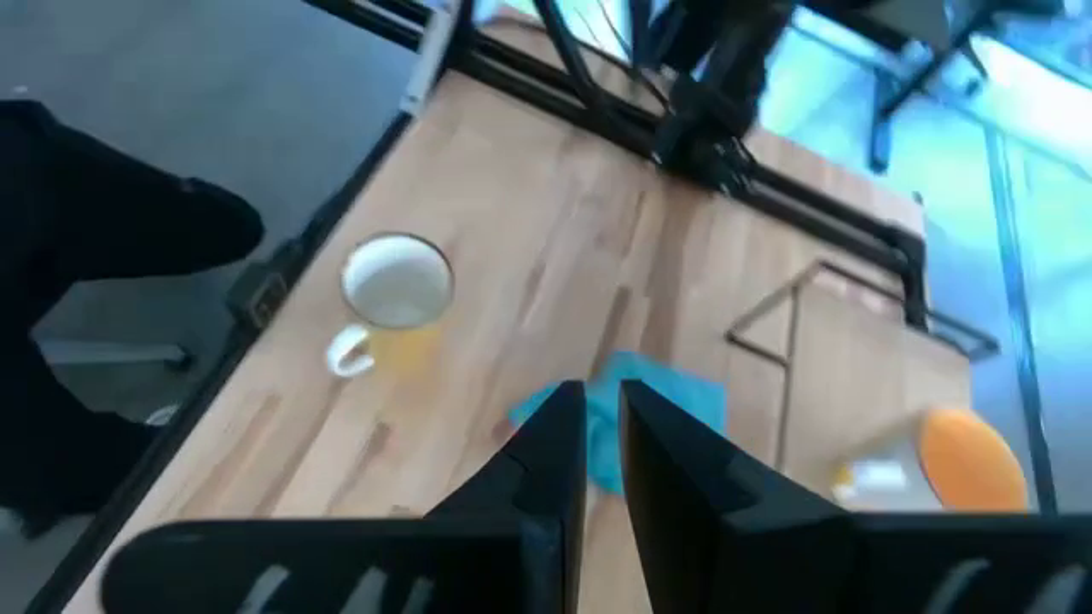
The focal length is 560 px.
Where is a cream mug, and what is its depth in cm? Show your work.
Pixel: (396, 272)
Opposite edges: (347, 260), (398, 328)
Span in pixels = sqrt((398 - 347)**2 + (328 - 260)**2) = 85 px
Real span ~ 7.3 cm
Depth = focal length * real span / span in pixels = 560 * 7.3 / 85 = 48.1 cm
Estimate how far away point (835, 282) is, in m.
0.776
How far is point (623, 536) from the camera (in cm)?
53.5
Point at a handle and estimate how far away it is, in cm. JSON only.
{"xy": [347, 367], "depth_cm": 48.8}
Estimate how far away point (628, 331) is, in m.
0.649
